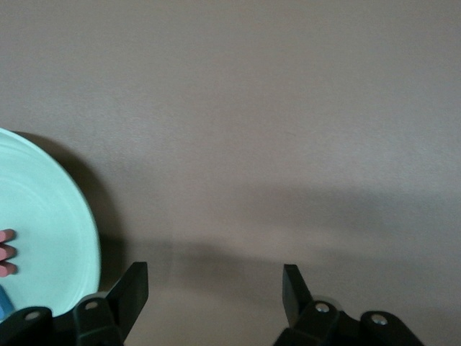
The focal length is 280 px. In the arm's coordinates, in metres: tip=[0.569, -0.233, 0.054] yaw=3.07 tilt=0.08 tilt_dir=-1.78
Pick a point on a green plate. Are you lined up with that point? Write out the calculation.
Green plate: pixel (44, 205)
Going straight down, the gripper lands at: (219, 253)
Offset right in the image ≈ -0.136 m
Offset up in the image ≈ 0.040 m
Image right, in the arm's axes = (cos(yaw), sin(yaw)) = (cos(3.07), sin(3.07)) = (-0.997, 0.072)
Image up, in the arm's axes = (-sin(yaw), cos(yaw)) = (-0.072, -0.997)
Move = offset right × image right + offset up × image up = -0.136 × (-0.997, 0.072) + 0.040 × (-0.072, -0.997) = (0.133, -0.050) m
Goal = tip + move = (0.569, -0.233) + (0.133, -0.050) = (0.702, -0.283) m
Length of the move = √(0.133² + (-0.050)²) = 0.142 m
Lined up (within 0.02 m)? 0.142 ≥ 0.02, so no
